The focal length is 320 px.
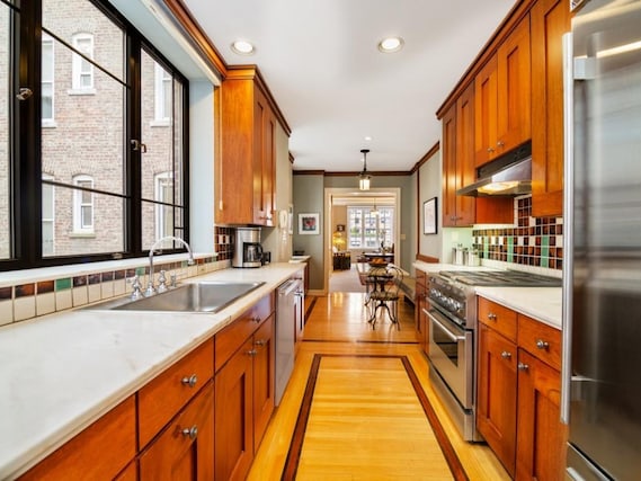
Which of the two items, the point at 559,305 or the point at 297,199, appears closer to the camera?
the point at 559,305

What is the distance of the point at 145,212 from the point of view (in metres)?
2.23

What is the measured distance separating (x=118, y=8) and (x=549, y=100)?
7.92 feet

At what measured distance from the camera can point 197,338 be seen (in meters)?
0.94

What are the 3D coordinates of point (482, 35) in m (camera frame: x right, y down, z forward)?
(1.09, -1.37, 2.07)

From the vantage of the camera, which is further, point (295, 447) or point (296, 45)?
point (296, 45)

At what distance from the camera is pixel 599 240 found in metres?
0.79

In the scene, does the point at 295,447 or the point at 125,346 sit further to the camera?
the point at 295,447

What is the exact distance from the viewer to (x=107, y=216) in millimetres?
1964

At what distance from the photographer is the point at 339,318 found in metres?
4.58

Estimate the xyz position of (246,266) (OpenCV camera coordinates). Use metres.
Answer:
(-0.69, 0.24, 2.99)

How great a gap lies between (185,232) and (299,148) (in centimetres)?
271

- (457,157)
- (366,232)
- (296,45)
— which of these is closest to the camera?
(296,45)

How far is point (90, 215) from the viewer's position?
73.0 inches

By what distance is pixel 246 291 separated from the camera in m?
1.85

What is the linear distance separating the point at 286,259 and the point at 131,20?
293 centimetres

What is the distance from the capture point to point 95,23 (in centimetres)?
185

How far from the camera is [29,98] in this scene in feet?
4.46

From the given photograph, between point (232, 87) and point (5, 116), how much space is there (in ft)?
5.37

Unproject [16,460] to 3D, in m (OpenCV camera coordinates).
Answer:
(-0.40, 0.29, 0.43)

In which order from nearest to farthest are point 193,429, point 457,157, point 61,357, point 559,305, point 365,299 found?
point 61,357, point 193,429, point 559,305, point 457,157, point 365,299

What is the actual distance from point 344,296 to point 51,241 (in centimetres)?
516

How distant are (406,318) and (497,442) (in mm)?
3091
